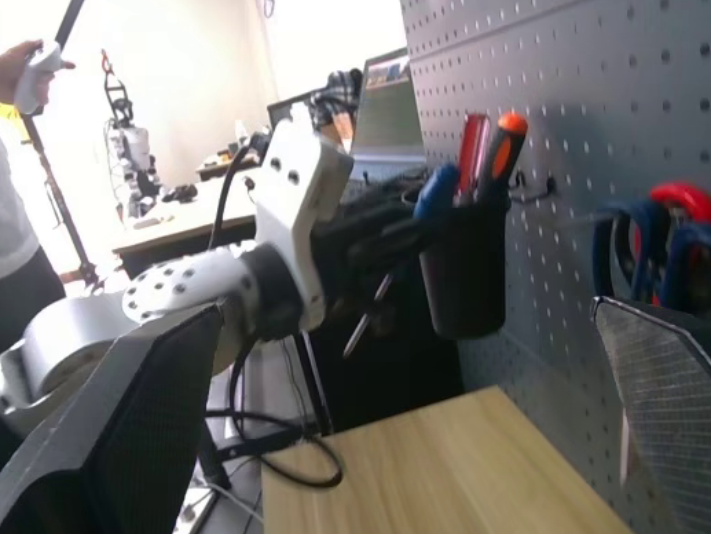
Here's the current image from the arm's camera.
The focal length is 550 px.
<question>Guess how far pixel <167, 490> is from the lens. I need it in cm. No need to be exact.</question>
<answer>The camera sees pixel <167, 490> at a depth of 8 centimeters.</answer>
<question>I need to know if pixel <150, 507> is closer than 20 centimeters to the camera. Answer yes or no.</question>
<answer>yes</answer>
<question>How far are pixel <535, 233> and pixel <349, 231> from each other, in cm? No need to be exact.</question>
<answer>The distance of pixel <535, 233> from pixel <349, 231> is about 19 centimeters.</answer>
